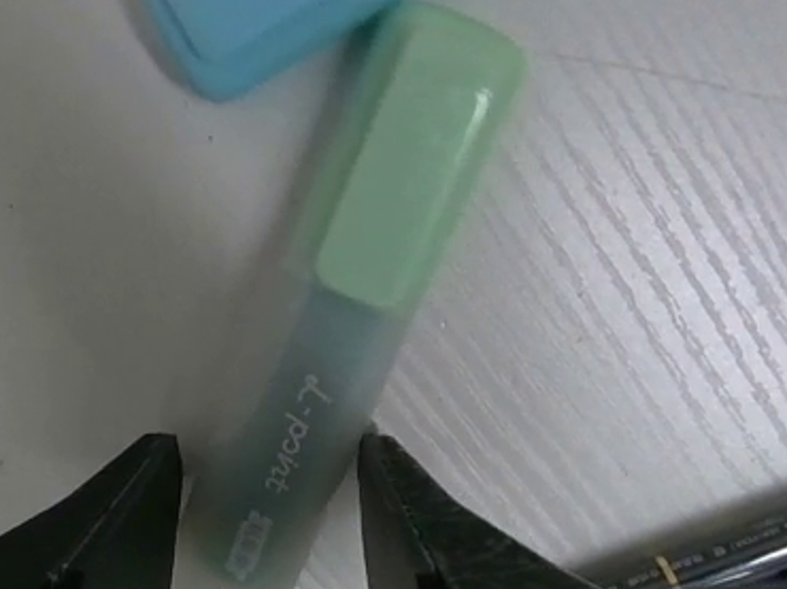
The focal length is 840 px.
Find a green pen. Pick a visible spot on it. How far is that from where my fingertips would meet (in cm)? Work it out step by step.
Where the fingertips would meet: pixel (266, 451), depth ≈ 14.9 cm
Green pen: pixel (400, 169), depth ≈ 13.0 cm
Forward = object depth − fingertip depth = 13.0 − 14.9 = -1.9 cm
Right of the fingertips ≈ 2.2 cm
Down from the fingertips ≈ -4.6 cm
Total distance = √(forward² + right² + down²) = √((-1.9)² + 2.2² + (-4.6)²) = 5.4 cm
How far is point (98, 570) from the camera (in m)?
0.089
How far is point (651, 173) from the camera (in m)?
0.137
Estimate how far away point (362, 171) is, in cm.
13.1
